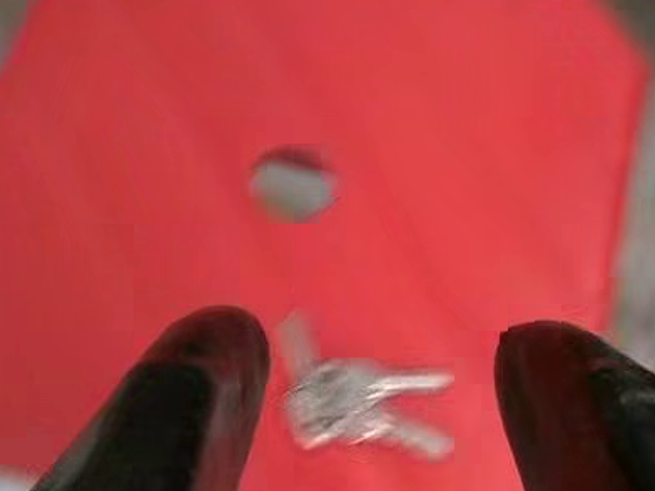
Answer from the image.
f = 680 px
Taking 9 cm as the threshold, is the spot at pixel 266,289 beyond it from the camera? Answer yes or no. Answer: yes
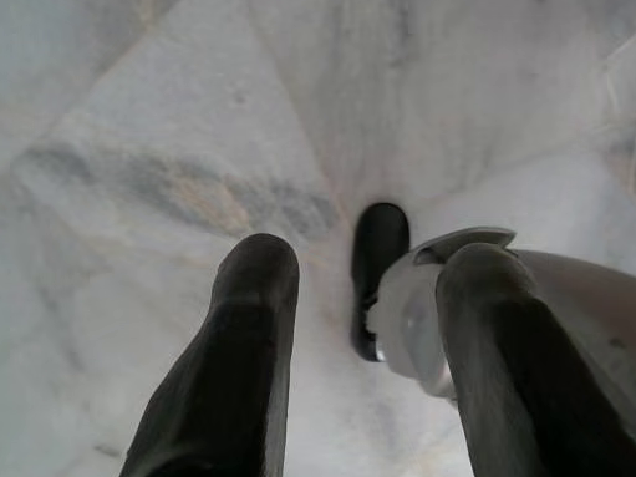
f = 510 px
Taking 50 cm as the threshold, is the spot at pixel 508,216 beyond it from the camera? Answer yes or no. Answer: yes
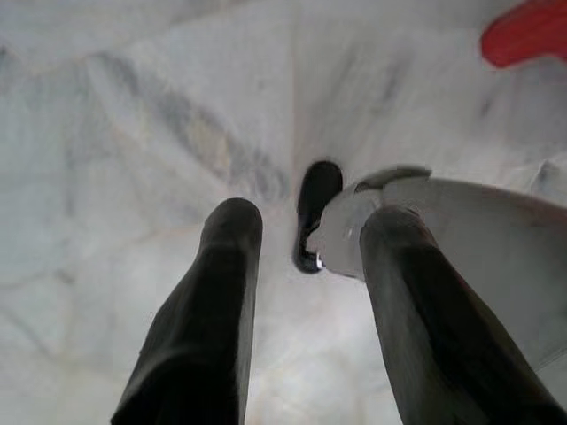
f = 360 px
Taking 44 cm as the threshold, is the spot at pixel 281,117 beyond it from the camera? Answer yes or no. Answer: yes
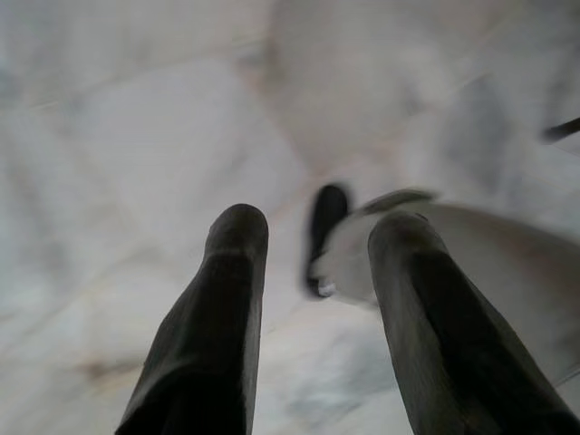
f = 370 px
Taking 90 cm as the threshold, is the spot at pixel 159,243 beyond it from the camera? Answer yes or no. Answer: no
